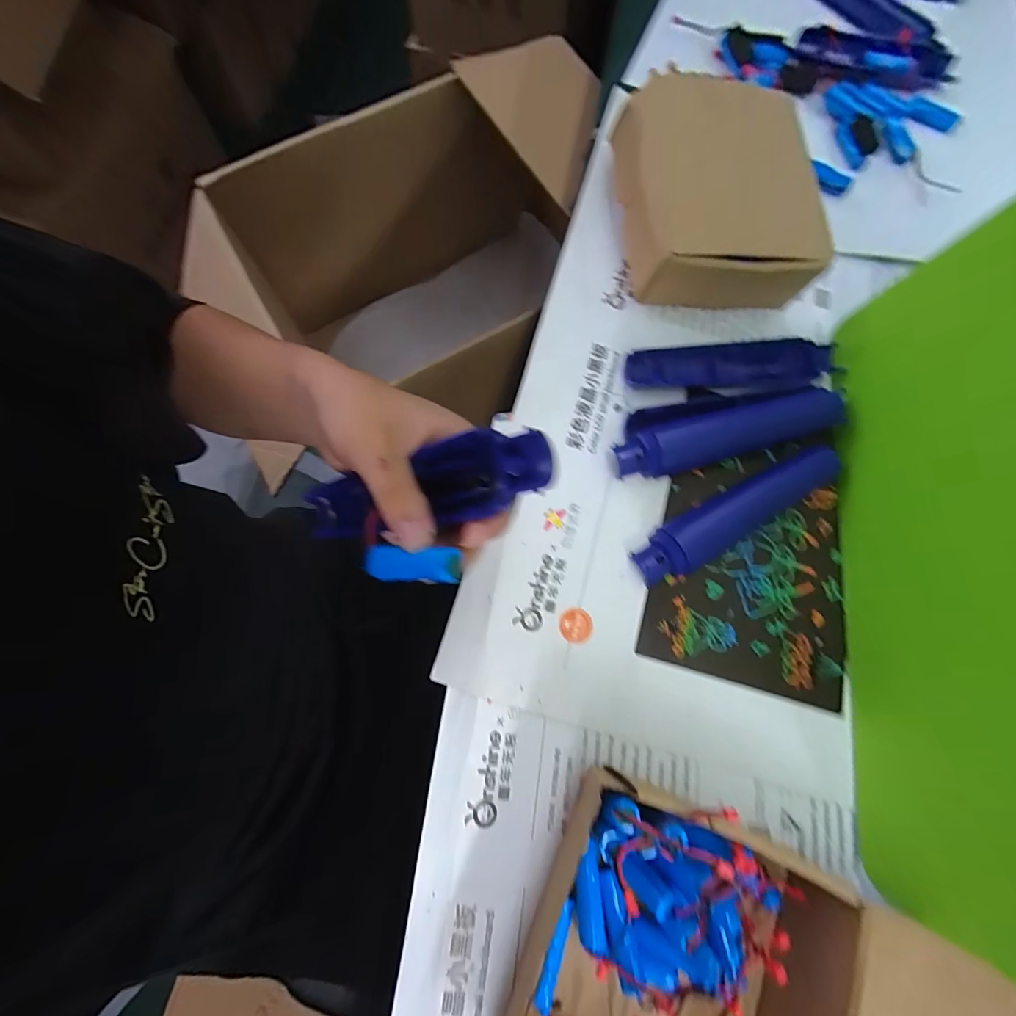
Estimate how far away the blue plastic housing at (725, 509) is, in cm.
31.8
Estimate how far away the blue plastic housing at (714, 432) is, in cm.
32.6
